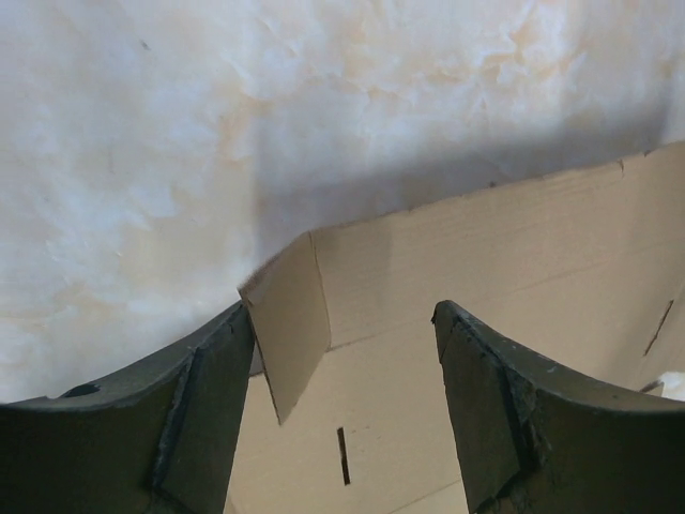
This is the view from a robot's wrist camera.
Q: Depth reading at the point at (451, 51)? Give it in centimeters. No need to be exact.
A: Approx. 23 cm.
Q: I want to know how far the point at (242, 341) is from the camera. Give it in centimeters. No need to be exact.
A: Approx. 13 cm.
Q: Could you figure out which of the point at (487, 411) and the point at (45, 391) is farther away?
A: The point at (45, 391).
Q: Tell me the distance from the viewpoint to the point at (436, 451). Give it in centimeters. No need to be exact.
A: Approx. 30 cm.
Q: In this image, which is closer: the point at (74, 218) or the point at (514, 49)?
A: The point at (74, 218).
Q: Tell me how far it is between the point at (242, 341) and the point at (487, 411). Give it in centimeters. No need to be exact.
A: Approx. 7 cm.
